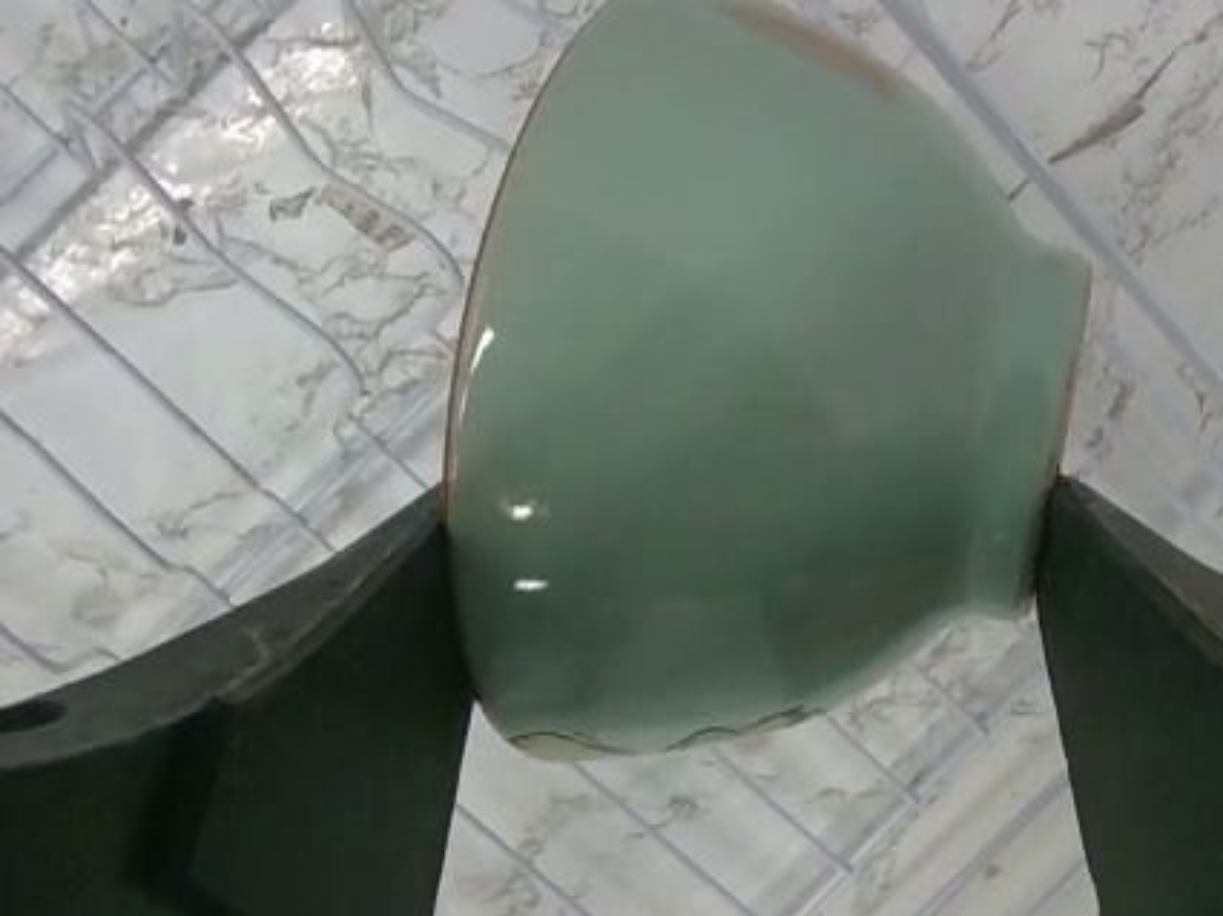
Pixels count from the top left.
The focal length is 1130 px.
What width must the gripper clear to close on the pale green bowl at (765,366)?

72 mm

